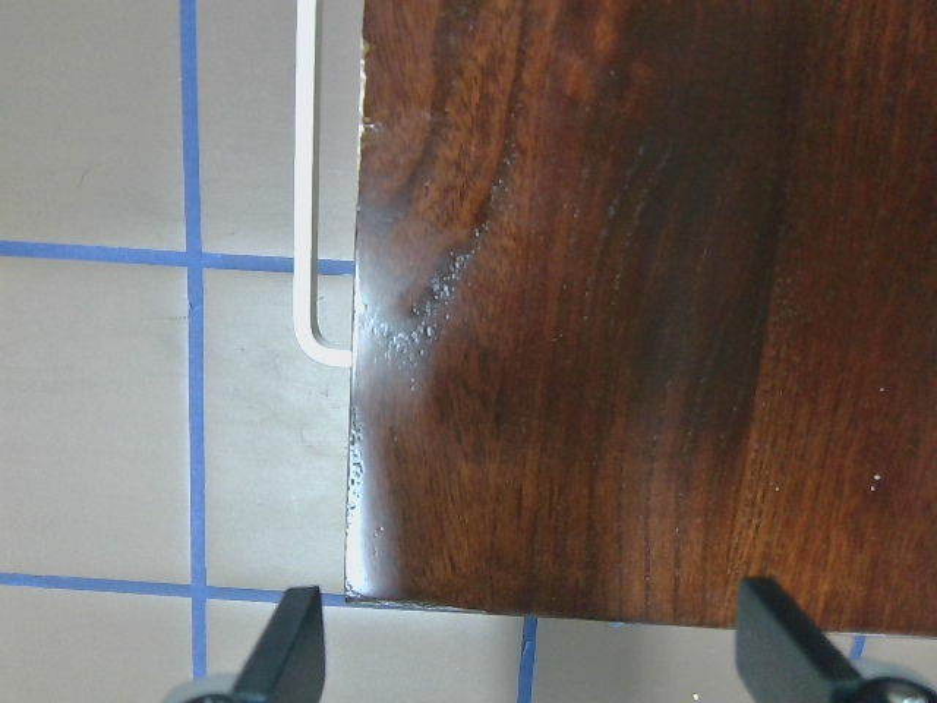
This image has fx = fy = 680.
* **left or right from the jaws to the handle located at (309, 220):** left
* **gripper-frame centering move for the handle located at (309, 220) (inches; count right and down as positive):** [-3.5, -4.0]
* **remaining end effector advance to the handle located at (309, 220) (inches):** 6.3
